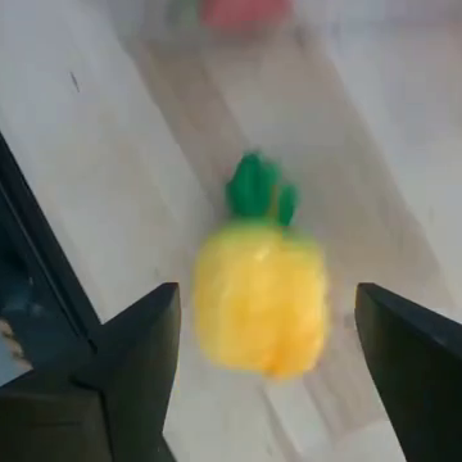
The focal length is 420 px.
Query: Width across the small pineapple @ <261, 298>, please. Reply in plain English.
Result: About 4.4 cm across.
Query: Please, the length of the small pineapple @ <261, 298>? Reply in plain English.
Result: close to 8.0 cm
